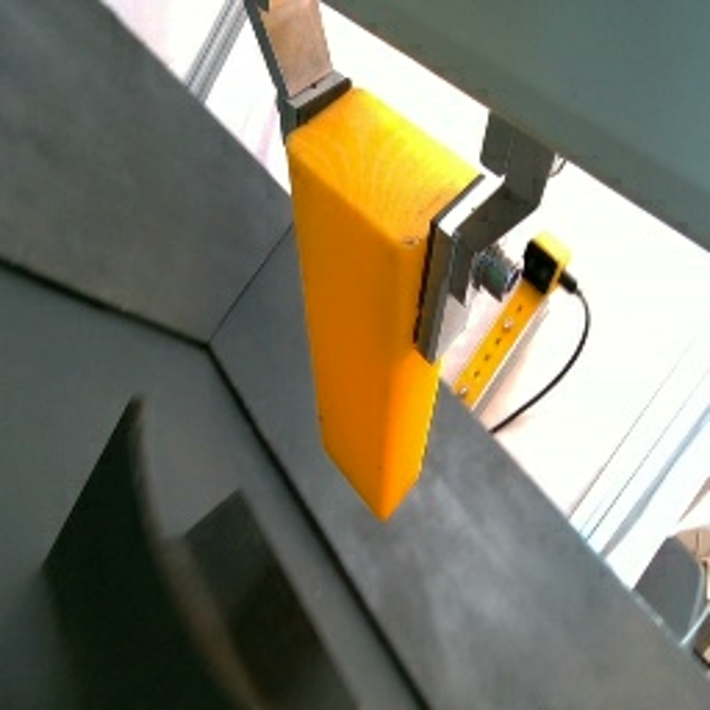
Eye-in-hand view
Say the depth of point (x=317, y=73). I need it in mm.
135

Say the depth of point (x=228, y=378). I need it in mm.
469

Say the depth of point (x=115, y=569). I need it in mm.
174

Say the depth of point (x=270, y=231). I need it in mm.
587

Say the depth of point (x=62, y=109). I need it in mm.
356

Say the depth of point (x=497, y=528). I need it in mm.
404

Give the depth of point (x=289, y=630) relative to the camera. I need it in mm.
237

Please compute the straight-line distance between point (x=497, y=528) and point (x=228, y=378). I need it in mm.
294

